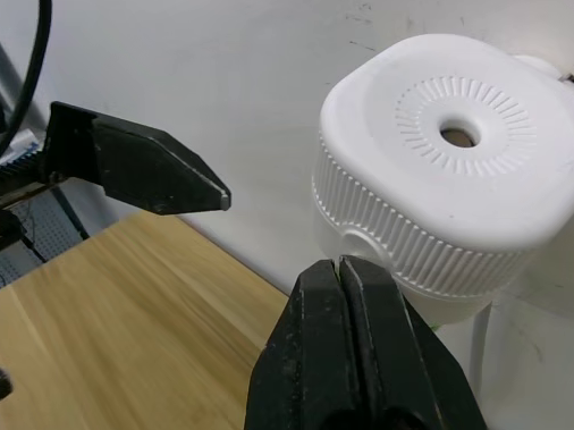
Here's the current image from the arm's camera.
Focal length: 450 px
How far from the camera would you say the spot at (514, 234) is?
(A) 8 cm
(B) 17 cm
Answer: A
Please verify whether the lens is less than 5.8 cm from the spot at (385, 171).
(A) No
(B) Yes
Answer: A
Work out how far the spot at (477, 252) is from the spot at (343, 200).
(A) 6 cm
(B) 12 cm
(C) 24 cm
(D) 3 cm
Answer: D
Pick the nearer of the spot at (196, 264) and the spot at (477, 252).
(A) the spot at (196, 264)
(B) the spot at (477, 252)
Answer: B
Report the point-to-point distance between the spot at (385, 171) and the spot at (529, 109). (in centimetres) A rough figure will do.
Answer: 4 cm.
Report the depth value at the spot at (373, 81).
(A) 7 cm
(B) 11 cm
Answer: B
